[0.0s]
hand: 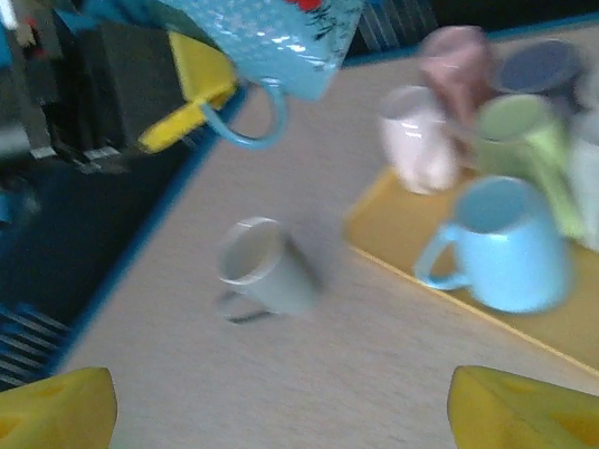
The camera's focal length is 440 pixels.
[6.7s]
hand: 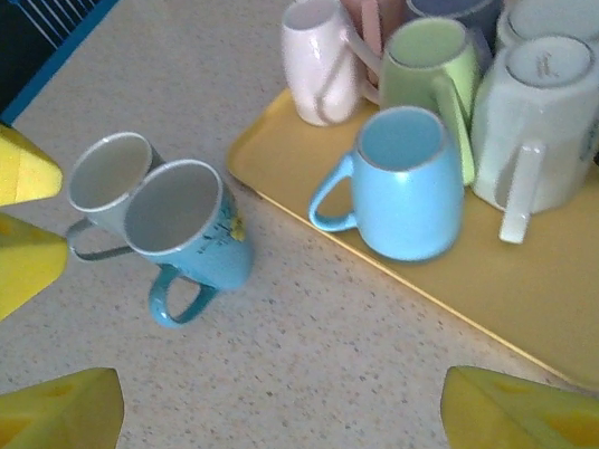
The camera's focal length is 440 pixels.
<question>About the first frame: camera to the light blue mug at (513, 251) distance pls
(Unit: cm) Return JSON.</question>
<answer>{"estimate_cm": 31}</answer>
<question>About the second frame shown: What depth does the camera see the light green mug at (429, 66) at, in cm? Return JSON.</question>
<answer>{"estimate_cm": 30}</answer>
